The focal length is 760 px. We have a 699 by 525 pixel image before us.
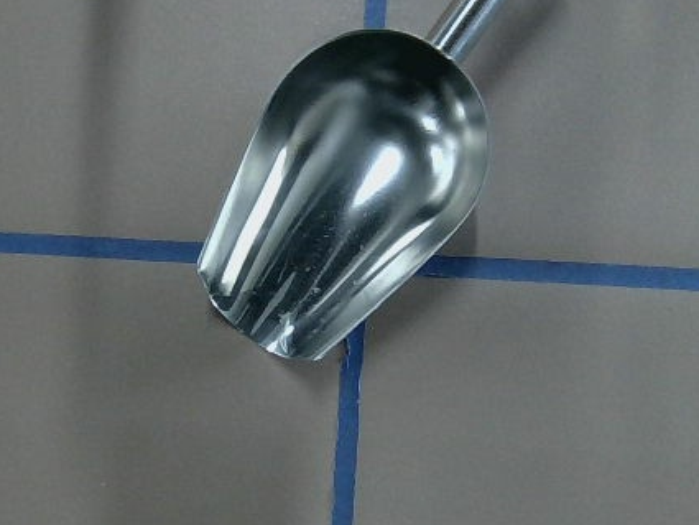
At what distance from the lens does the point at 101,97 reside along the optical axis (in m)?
0.37

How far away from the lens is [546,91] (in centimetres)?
36.2

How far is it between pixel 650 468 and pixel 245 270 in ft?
0.66

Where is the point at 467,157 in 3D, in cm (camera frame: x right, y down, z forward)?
(4.9, -4.4, 32.4)

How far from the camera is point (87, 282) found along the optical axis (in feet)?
1.17

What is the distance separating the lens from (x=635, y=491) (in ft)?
1.12

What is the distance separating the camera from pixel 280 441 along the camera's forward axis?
347mm

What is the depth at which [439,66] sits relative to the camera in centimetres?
31.3

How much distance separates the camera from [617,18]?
365 mm

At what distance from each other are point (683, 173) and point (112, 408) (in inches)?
11.21

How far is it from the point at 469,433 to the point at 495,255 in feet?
0.27

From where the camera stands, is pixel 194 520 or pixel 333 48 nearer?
pixel 333 48

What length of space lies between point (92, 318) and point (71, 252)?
0.03 metres

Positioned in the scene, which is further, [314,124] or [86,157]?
[86,157]

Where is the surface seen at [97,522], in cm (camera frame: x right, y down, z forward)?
(-11.7, 12.1, 34.5)

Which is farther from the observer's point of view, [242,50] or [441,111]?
[242,50]

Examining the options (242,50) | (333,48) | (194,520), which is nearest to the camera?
(333,48)

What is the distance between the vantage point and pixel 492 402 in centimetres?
34.7

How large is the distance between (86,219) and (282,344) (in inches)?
4.47

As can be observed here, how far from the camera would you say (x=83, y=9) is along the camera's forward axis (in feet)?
1.23

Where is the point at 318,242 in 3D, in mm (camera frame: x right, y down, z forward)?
(-14, -9, 338)

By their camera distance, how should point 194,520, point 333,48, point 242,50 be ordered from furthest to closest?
point 242,50 > point 194,520 > point 333,48

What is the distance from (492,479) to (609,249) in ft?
0.39
